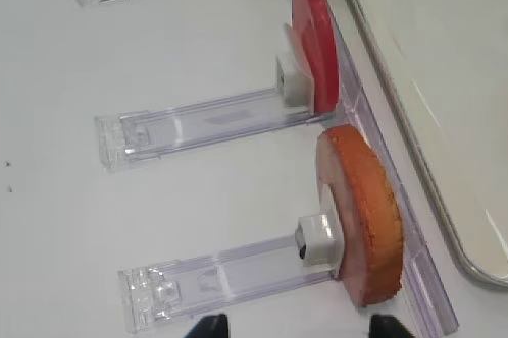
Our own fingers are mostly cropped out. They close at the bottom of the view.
How does the arm need to move the fingertips, in the gripper frame, to reach the tray at (461, 63)? I need it in cm.
Answer: 12.4 centimeters to the right, then 4.1 centimeters up, then 28.4 centimeters forward.
